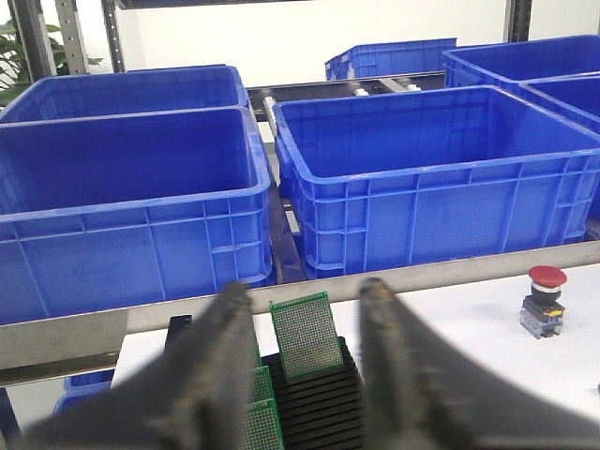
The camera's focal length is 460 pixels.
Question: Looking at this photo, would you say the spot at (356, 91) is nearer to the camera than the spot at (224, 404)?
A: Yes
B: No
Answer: B

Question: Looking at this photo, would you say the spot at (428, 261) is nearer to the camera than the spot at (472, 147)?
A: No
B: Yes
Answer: B

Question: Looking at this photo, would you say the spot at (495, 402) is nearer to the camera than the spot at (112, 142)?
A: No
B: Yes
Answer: B

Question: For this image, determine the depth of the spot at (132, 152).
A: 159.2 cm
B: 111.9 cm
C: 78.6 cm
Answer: C

